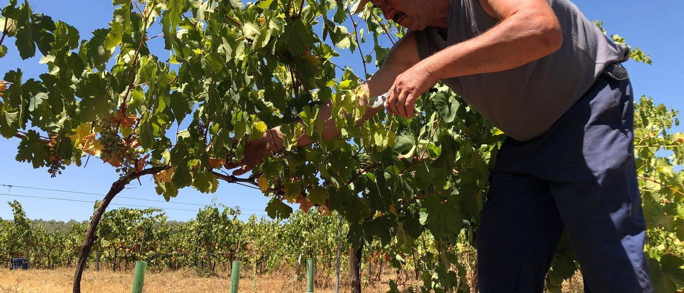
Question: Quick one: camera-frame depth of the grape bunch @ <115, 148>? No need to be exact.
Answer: 51 inches

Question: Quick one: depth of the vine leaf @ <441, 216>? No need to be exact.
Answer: 56 inches

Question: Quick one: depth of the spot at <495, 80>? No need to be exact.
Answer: 46 inches

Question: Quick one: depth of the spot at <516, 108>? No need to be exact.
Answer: 46 inches

